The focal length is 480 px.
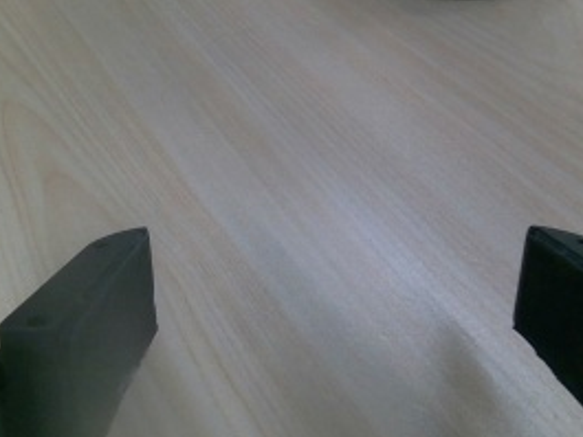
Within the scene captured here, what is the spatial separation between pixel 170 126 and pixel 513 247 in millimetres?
119

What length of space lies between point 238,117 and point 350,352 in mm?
89

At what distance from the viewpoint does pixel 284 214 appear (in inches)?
5.89

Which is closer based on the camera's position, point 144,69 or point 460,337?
point 460,337

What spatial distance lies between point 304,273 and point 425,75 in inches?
3.27

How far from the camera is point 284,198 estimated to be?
152 mm

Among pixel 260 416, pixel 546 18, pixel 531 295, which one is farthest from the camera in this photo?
pixel 546 18

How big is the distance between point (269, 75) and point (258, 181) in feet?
0.145

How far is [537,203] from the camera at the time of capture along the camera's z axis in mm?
142

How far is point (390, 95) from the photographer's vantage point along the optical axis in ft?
0.541

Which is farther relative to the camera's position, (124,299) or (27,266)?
(27,266)

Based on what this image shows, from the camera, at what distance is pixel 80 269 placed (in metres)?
0.083

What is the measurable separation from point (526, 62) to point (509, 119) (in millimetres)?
26

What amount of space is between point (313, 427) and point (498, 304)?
60mm

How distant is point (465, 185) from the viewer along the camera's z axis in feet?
0.482

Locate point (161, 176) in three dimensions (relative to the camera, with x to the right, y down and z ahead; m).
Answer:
(-0.044, -0.014, 0.161)

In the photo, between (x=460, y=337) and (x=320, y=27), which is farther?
(x=320, y=27)

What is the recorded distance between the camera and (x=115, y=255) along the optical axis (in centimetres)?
8.7

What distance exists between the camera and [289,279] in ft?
0.460

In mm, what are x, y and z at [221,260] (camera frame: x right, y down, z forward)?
(-21, 13, 145)

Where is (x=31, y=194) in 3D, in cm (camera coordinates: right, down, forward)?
(-8.9, -0.8, 16.3)

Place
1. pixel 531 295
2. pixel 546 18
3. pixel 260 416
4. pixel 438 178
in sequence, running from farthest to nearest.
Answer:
pixel 546 18
pixel 438 178
pixel 260 416
pixel 531 295

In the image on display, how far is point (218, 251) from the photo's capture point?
0.147 meters
